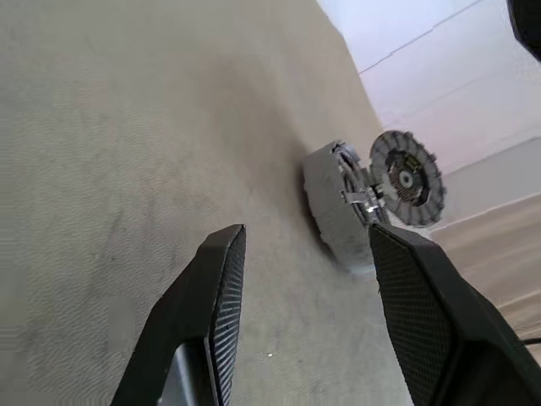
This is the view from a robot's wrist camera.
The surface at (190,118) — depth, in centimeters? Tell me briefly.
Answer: Maybe 16.5cm.
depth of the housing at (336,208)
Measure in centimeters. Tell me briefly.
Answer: That's 21.9cm.
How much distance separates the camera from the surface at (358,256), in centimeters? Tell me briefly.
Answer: Close to 22.2cm.
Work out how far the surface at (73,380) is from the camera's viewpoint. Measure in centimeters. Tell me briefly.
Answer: Roughly 8.3cm from the viewpoint.
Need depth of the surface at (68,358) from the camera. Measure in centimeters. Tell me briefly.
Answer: 8.4cm, roughly.
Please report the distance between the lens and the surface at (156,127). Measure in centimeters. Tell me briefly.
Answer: The depth is 14.4cm.
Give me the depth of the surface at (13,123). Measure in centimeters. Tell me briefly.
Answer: Somewhere near 9.7cm.
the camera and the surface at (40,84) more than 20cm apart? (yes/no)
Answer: No.
